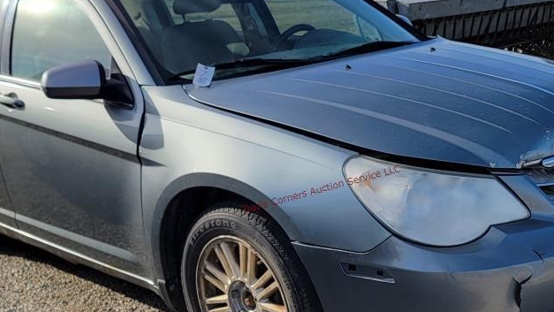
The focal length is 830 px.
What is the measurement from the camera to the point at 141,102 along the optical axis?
3.47m

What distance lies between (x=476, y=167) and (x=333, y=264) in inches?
22.7

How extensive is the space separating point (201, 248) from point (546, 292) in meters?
1.35

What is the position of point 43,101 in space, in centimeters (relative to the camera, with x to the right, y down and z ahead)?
(-108, -25, 393)

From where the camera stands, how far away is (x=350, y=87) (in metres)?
3.32

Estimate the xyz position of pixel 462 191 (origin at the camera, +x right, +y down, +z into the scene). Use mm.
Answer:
(610, 116, 2699)

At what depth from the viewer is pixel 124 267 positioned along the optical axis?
3.75 m

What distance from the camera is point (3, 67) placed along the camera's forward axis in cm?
430

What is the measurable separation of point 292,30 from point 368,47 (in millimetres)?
378

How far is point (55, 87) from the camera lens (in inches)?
137

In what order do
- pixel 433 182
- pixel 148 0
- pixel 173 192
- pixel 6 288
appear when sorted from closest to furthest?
pixel 433 182 → pixel 173 192 → pixel 148 0 → pixel 6 288

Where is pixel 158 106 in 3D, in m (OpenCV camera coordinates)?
(-0.48, -0.20, 3.40)

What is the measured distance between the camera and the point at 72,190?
151 inches

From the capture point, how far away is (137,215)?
352 cm

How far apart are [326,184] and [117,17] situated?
4.79 feet

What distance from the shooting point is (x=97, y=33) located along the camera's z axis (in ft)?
12.4

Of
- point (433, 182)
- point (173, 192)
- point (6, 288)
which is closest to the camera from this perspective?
point (433, 182)

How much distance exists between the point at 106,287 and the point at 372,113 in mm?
2183

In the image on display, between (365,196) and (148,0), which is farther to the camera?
(148,0)

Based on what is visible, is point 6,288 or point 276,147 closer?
point 276,147

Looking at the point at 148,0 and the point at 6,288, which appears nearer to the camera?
the point at 148,0

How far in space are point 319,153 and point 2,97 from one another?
2030mm

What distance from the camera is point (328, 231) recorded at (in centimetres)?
277
